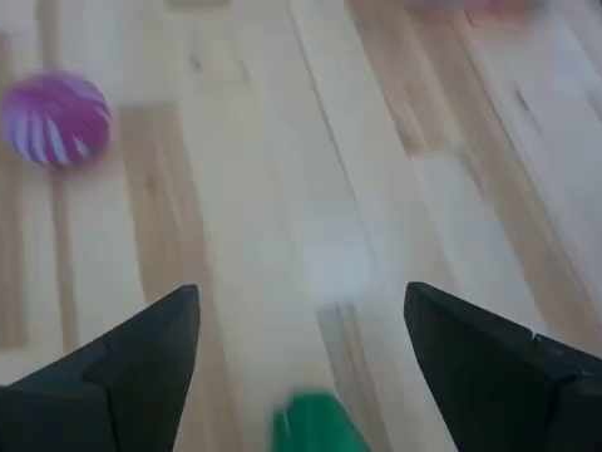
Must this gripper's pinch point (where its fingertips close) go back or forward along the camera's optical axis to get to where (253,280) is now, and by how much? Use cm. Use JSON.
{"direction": "forward", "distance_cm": 11.9}

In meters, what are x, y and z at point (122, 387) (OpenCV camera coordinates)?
(-0.027, 0.025, 0.060)

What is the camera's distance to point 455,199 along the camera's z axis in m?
0.270

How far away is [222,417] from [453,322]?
0.513ft

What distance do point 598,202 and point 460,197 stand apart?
9.7 centimetres

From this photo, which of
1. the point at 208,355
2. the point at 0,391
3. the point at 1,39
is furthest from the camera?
the point at 1,39

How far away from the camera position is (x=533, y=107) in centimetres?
30.9

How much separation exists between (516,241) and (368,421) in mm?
145

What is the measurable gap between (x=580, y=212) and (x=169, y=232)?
0.264m

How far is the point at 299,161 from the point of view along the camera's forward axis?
0.854 ft

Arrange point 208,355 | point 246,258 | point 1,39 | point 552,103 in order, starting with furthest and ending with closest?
point 552,103 → point 1,39 → point 246,258 → point 208,355

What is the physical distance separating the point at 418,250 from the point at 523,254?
0.224 feet

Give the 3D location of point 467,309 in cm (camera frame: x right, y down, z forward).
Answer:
(3.5, 1.8, 8.9)

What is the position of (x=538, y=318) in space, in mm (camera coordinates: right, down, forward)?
(139, 54, 251)

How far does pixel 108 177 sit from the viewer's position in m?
0.234

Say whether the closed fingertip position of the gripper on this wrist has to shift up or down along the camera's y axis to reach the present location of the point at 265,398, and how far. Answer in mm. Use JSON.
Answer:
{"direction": "down", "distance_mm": 69}

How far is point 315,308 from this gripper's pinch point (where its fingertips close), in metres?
0.123

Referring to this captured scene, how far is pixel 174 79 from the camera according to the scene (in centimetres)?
26.6

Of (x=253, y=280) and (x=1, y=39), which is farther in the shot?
(x=1, y=39)

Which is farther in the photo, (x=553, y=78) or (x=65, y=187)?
(x=553, y=78)

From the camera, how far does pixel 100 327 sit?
0.205m

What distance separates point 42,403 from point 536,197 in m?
0.303

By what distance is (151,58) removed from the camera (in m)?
0.269

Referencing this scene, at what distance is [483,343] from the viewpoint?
7.6 centimetres

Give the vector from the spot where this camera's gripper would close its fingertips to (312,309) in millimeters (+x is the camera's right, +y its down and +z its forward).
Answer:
(5, 27, 120)

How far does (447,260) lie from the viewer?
254 millimetres

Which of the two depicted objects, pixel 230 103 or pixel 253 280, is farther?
pixel 230 103
